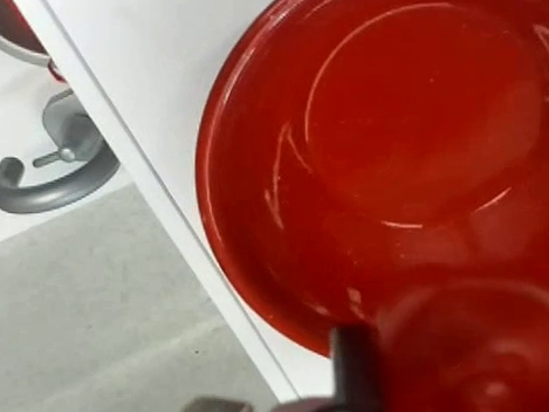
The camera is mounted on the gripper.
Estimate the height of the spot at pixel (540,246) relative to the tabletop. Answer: around 2.3 cm
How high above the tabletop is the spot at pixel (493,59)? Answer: around 0.0 cm
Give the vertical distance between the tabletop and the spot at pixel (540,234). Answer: around 2.0 cm
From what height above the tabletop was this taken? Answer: around 29.6 cm
